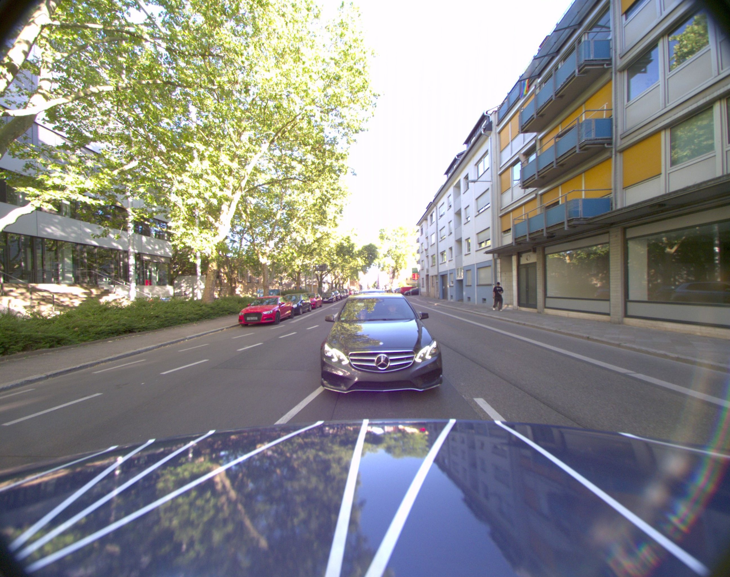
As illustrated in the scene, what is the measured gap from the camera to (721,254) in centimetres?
1264

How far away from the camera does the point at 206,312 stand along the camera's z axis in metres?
13.5

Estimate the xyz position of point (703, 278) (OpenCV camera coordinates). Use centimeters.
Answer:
(1668, -64, 1270)

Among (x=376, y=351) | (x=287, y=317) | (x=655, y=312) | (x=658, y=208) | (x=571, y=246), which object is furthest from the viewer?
(x=287, y=317)

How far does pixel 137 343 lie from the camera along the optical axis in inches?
348

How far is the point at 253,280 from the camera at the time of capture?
5319cm

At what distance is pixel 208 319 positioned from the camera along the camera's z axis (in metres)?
13.7

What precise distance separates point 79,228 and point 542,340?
29.7 meters

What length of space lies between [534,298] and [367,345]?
13.4 meters

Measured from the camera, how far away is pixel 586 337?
7979mm

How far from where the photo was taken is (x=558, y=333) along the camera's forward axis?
873cm

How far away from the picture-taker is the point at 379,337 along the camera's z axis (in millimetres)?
4143

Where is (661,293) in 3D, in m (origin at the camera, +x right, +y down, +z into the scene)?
(14.66, 0.12, 12.75)

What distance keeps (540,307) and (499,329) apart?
14.9 ft

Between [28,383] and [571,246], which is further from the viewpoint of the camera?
[571,246]

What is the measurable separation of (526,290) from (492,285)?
12.7 ft

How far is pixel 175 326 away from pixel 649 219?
1798 cm

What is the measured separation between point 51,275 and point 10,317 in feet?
54.1

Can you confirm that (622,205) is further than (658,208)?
Yes

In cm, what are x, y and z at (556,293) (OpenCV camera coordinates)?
(949, 12, 1280)

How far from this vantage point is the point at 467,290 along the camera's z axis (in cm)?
2293

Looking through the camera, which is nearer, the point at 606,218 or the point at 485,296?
the point at 606,218

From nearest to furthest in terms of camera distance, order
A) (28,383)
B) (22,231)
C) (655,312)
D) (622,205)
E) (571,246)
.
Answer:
1. (28,383)
2. (655,312)
3. (622,205)
4. (571,246)
5. (22,231)
